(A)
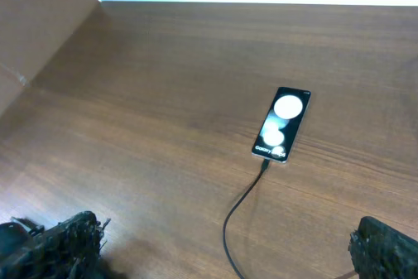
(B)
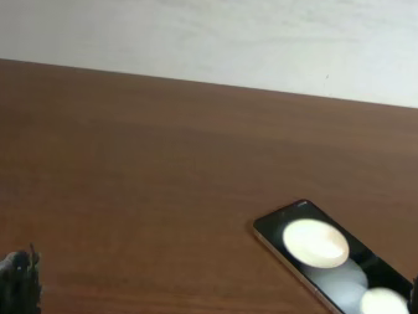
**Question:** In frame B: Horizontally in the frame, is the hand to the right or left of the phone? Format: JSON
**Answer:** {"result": "left"}

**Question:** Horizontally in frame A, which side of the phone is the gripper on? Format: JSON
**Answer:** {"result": "left"}

